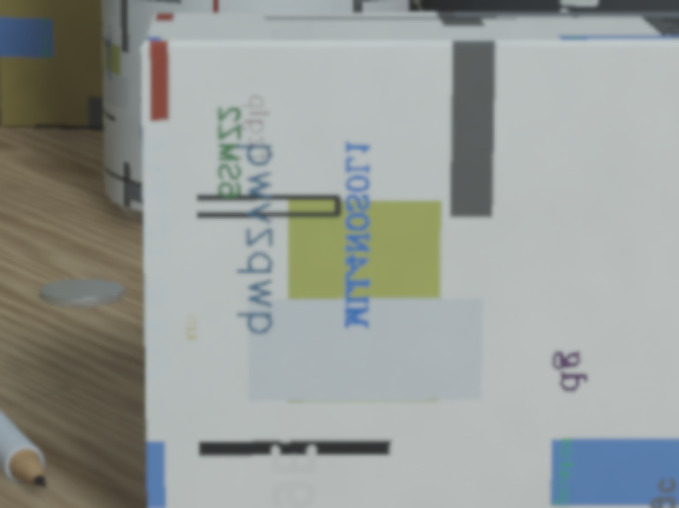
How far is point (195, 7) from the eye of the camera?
61.9cm

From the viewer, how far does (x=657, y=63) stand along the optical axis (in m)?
0.379

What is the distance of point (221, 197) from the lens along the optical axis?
15.02 inches

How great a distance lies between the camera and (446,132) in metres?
0.380

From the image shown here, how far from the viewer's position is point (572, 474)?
0.394 metres
